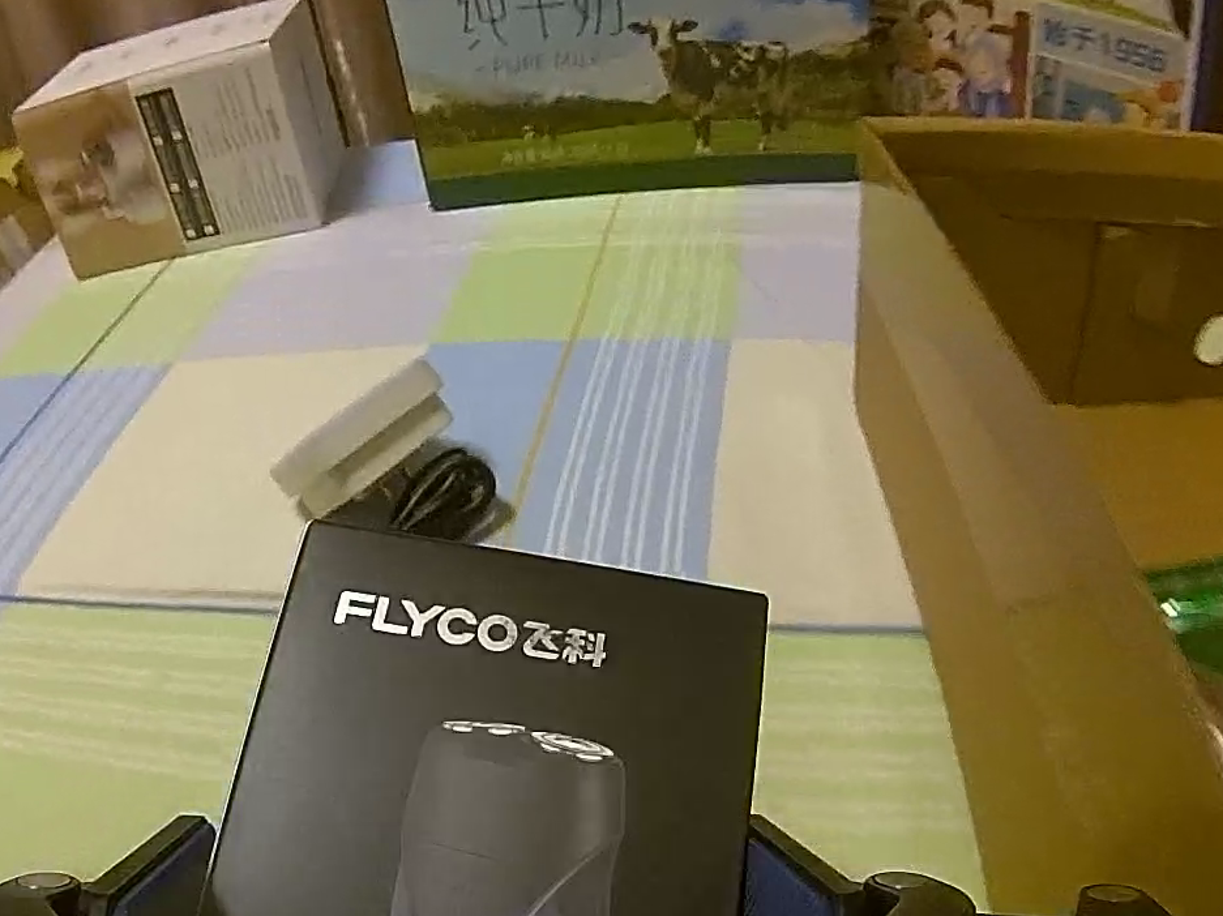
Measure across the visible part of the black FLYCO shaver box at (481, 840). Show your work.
True span ≈ 6.9 cm
Edges: (230, 801), (739, 880)
Span in the image = √((739 - 230)² + (880 - 801)²) = 515 px
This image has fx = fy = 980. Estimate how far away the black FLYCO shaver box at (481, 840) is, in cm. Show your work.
Distance = focal length × true span / span in the image = 980 × 6.9 / 515 = 13.1 cm
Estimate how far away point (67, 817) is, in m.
0.31
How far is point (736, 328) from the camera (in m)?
0.43
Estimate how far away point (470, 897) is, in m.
0.12
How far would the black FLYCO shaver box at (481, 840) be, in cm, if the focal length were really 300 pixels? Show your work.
Distance = focal length × true span / span in the image = 300 × 6.9 / 515 = 4.0 cm
